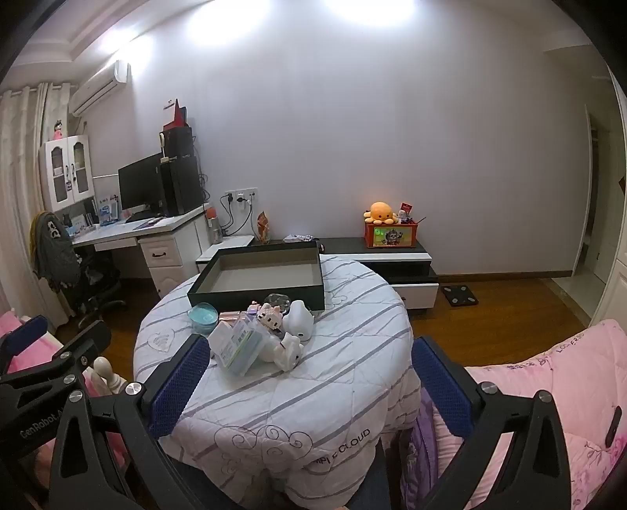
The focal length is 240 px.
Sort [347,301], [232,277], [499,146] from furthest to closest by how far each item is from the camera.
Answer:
[499,146], [232,277], [347,301]

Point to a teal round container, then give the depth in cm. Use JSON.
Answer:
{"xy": [203, 316], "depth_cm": 42.2}

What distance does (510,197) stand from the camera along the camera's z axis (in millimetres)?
1417

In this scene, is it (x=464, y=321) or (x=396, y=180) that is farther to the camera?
(x=396, y=180)

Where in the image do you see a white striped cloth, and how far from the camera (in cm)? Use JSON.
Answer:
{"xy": [314, 392], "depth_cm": 29.7}

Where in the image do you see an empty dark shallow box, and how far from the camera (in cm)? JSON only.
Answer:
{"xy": [263, 276], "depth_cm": 60.7}

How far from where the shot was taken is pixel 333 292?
523 mm

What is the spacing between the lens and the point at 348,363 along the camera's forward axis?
340 millimetres

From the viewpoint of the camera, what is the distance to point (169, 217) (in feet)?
4.446

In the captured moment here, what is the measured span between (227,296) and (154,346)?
0.183 meters

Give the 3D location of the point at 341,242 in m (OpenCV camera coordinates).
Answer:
(0.220, -0.176, 1.610)

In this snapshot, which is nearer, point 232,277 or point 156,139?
point 232,277

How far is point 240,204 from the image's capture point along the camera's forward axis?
1649mm

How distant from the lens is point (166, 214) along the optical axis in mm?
1365

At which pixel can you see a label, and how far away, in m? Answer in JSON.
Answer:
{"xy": [238, 346], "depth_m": 0.317}

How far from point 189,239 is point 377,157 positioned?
1.334 metres

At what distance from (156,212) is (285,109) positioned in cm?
118.8

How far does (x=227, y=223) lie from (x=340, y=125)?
107.0 centimetres

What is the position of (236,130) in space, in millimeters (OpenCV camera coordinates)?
(-501, -955, 1420)

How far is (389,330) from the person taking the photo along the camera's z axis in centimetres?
39.6

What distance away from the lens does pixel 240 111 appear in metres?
1.359

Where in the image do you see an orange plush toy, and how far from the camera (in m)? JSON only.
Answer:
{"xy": [377, 213], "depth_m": 1.416}
